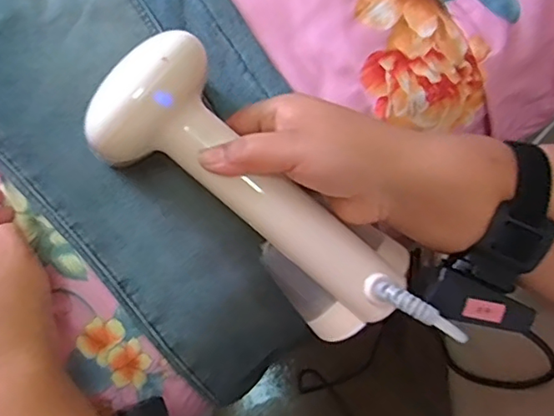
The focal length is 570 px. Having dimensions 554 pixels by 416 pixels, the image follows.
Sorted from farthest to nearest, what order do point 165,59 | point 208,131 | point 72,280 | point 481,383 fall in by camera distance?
point 481,383 > point 72,280 > point 208,131 > point 165,59

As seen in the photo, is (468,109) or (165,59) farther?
(468,109)

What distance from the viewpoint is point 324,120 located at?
0.333 m

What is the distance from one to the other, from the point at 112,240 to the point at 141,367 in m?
0.098

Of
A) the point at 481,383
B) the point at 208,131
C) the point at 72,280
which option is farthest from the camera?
the point at 481,383

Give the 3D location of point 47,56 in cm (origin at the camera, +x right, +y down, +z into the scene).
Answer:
(-18.1, -11.9, 44.1)

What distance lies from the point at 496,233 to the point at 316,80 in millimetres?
195

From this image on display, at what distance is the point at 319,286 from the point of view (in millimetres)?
371

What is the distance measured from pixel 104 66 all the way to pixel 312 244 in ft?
0.746

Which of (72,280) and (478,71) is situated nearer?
(72,280)

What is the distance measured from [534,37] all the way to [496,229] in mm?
233

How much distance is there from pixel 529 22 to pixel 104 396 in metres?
0.454

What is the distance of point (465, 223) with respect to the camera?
1.130 feet

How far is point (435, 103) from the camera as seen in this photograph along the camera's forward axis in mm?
485

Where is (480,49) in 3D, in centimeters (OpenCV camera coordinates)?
(17.0, -13.2, 48.5)

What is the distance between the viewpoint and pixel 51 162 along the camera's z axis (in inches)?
17.01

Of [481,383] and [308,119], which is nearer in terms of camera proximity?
[308,119]

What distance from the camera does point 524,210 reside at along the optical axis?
13.21 inches

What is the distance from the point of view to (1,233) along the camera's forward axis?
0.371 m

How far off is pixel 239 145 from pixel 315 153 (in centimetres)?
4.6

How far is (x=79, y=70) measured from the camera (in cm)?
44.5

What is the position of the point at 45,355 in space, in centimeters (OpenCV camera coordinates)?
(-14.3, 9.1, 34.5)

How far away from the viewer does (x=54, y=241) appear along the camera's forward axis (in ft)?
1.398
